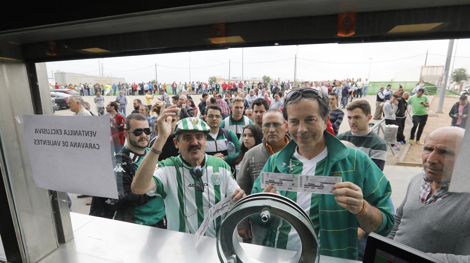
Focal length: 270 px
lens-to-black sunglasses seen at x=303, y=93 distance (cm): 108.9
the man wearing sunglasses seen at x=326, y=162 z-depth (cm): 116.4
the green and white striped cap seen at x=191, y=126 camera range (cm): 162.1
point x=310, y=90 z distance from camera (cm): 109.8
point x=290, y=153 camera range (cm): 120.1
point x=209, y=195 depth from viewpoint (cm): 158.6
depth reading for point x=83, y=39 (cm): 103.7
